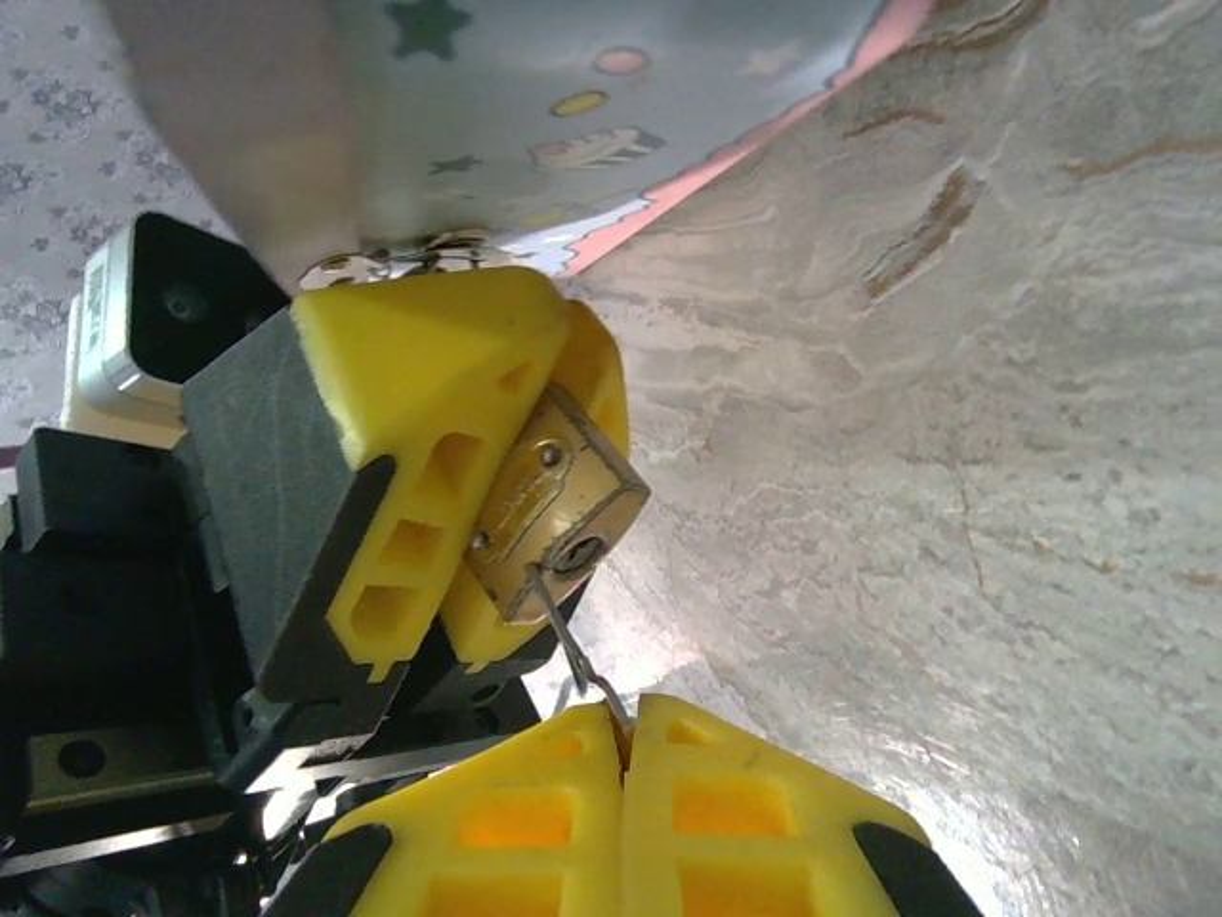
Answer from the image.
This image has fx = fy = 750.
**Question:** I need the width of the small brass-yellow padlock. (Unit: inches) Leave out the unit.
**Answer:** 0.8

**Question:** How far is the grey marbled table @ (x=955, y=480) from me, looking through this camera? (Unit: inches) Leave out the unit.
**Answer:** 4.0

